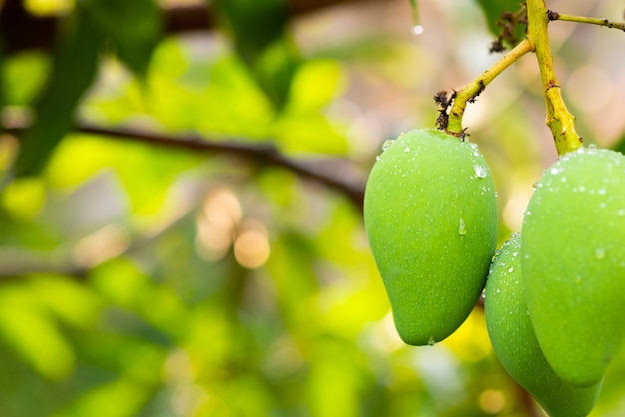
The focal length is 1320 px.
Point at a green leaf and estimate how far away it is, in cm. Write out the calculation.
Pixel: (61, 93)
Endpoints: (27, 175), (81, 3)
Size in the image = √((81 - 27)² + (175 - 3)²) = 180 px
Real size ≈ 14.3 cm
Distance = focal length · real size / size in the image = 1320 · 14.3 / 180 = 104.9 cm
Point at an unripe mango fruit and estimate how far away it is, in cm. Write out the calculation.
Pixel: (431, 231)
Endpoints: (429, 129), (431, 343)
Size in the image = √((431 - 429)² + (343 - 129)²) = 214 px
Real size ≈ 10.1 cm
Distance = focal length · real size / size in the image = 1320 · 10.1 / 214 = 62.3 cm
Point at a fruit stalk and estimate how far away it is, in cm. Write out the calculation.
Pixel: (482, 84)
Endpoints: (446, 130), (526, 38)
Size in the image = √((526 - 446)² + (130 - 38)²) = 122 px
Real size ≈ 5.9 cm
Distance = focal length · real size / size in the image = 1320 · 5.9 / 122 = 63.8 cm
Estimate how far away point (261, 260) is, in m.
1.428
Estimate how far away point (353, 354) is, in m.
1.278
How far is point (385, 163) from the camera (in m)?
0.634
